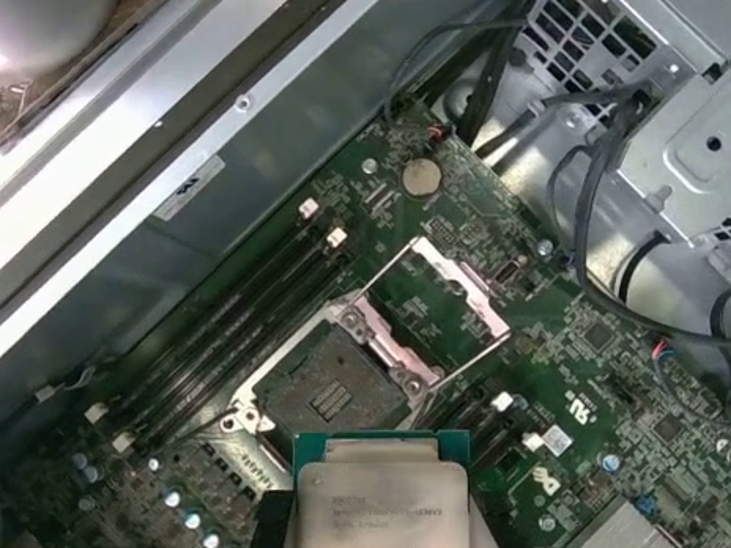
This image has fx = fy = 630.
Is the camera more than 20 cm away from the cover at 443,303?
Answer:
yes
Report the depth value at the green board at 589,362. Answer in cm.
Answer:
32.4
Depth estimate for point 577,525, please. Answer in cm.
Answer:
31.8
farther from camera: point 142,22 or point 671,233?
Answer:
point 142,22
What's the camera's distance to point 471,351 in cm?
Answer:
32.4
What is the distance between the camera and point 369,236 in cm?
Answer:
32.8
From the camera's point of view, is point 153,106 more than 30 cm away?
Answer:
yes
